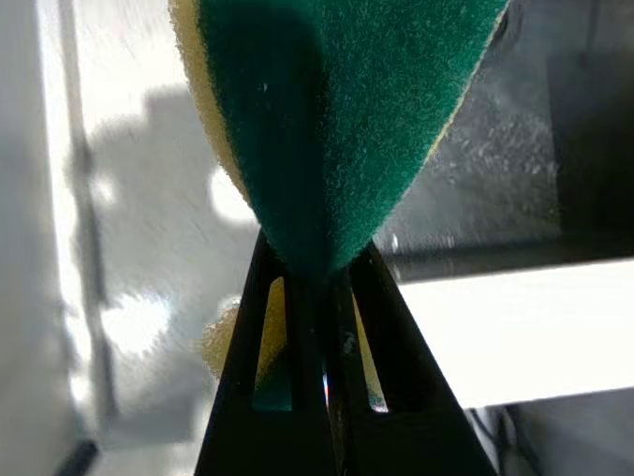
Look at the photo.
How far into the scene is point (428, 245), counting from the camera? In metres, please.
approx. 0.690 m
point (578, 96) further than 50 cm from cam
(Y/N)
Y
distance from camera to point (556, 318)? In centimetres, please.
approx. 48.3 cm
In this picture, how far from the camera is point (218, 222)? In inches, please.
approx. 17.3 in
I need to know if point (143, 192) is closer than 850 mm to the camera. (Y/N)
Y
